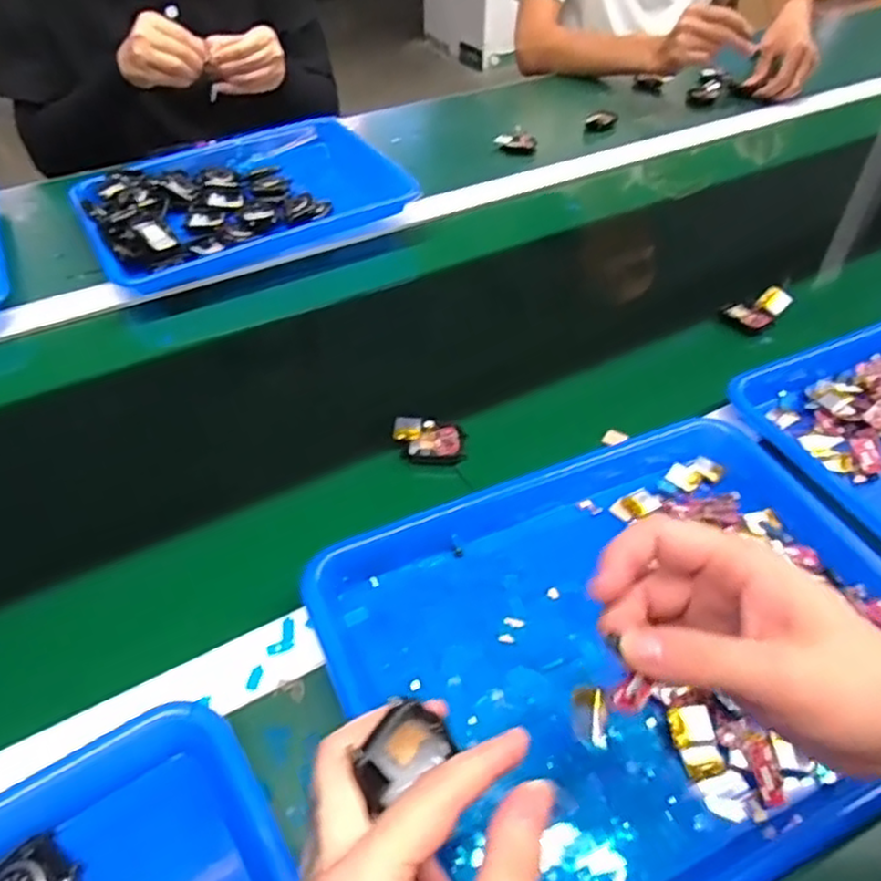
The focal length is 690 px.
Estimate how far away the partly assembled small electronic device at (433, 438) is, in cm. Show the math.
Edges: (392, 436), (465, 438)
Real span ≈ 5.7 cm
Apparent span = √((465 − 392)² + (438 − 436)²) = 73 px
Depth = focal length × real span / apparent span = 690 × 5.7 / 73 = 53.9 cm
